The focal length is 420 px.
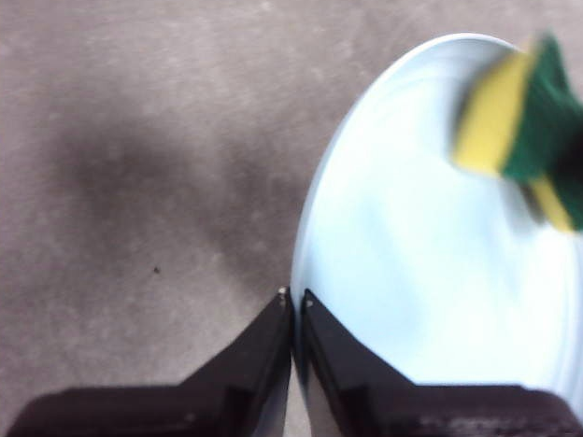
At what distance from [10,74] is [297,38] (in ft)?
0.663

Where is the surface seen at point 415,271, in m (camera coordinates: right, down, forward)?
(0.049, 0.021, 0.167)

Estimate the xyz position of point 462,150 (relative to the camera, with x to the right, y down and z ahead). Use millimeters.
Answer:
(73, -29, 181)

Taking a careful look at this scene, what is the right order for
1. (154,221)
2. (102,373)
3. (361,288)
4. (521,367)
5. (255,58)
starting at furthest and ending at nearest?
1. (255,58)
2. (154,221)
3. (102,373)
4. (521,367)
5. (361,288)

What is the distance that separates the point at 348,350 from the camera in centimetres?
9.1

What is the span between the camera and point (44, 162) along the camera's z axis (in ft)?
0.839

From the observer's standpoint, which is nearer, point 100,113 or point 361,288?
point 361,288

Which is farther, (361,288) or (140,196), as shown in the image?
(140,196)

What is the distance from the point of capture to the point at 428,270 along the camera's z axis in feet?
0.559

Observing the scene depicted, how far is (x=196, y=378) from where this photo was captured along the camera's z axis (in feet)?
0.265

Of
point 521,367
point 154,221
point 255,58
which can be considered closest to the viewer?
point 521,367

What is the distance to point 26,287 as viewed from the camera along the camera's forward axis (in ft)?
0.763

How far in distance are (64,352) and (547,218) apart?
0.254m

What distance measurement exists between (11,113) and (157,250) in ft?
0.400

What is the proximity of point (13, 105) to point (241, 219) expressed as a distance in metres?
0.155

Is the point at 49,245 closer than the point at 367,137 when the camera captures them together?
No

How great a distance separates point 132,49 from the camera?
11.65 inches

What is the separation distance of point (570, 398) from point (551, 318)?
0.120 feet

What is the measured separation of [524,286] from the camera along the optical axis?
0.644ft

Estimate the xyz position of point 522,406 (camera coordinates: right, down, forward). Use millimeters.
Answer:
(29, 24, 53)

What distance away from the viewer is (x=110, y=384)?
23.0 centimetres

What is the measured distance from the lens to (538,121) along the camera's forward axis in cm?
17.8

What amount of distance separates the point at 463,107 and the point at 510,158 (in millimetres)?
30
